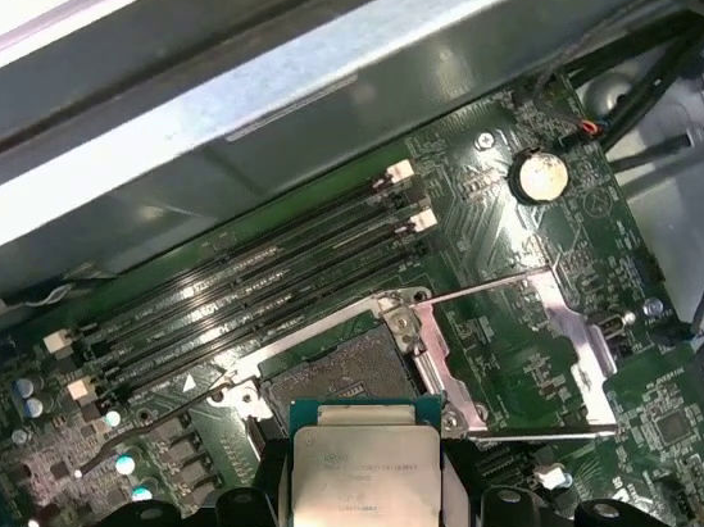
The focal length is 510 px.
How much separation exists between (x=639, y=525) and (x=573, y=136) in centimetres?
15.0

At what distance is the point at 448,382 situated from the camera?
0.206 m

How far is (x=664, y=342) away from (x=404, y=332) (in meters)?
0.109

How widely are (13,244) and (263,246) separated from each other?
5.76 inches

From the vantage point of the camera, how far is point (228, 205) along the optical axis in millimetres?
183

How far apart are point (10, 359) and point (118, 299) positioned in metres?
0.054

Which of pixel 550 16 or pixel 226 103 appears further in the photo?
pixel 550 16

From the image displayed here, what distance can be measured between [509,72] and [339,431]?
14.7 centimetres

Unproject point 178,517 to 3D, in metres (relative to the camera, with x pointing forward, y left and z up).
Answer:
(0.107, 0.037, -0.055)

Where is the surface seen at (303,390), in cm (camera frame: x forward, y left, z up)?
(21.0, 2.0, -5.3)

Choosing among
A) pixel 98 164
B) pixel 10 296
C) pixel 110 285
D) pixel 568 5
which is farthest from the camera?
pixel 110 285

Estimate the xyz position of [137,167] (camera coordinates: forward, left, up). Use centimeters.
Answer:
(6.1, 2.6, 1.2)

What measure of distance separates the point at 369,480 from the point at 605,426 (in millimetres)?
126

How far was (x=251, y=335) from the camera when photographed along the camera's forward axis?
0.210 m

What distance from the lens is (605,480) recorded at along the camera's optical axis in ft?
0.729

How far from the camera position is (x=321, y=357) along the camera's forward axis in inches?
8.33

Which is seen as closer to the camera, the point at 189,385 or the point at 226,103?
the point at 226,103

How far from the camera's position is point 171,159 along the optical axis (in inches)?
2.42

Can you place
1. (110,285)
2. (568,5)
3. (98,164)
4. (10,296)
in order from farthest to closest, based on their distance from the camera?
(110,285)
(10,296)
(568,5)
(98,164)

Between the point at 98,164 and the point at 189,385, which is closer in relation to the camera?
the point at 98,164

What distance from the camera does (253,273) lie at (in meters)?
0.209

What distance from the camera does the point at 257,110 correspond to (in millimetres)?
62

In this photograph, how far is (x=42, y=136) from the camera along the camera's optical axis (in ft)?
0.196
